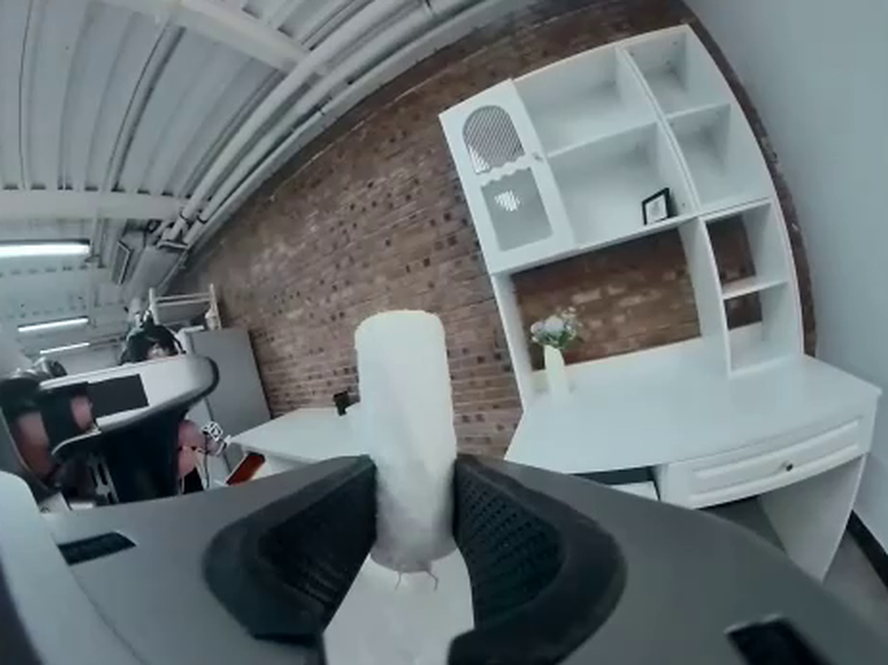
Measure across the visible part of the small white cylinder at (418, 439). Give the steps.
Actual size: about 3.3 cm
Endpoints: (366, 444), (454, 436)
Apparent size = sqrt((454 - 366)^2 + (444 - 436)^2) = 88 px
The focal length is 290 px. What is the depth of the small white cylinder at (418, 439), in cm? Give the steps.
Distance from the camera = focal length * actual size / apparent size = 290 * 3.3 / 88 = 10.9 cm
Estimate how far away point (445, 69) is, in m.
1.243
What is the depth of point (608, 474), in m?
0.625
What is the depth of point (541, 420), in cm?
85.9
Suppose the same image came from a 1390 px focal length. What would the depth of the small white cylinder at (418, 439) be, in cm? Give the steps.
Distance from the camera = focal length * actual size / apparent size = 1390 * 3.3 / 88 = 52.1 cm
